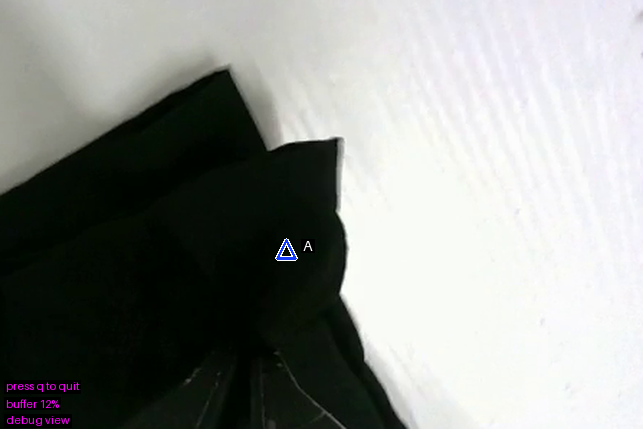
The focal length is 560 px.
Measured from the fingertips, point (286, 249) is 2.9 cm away.
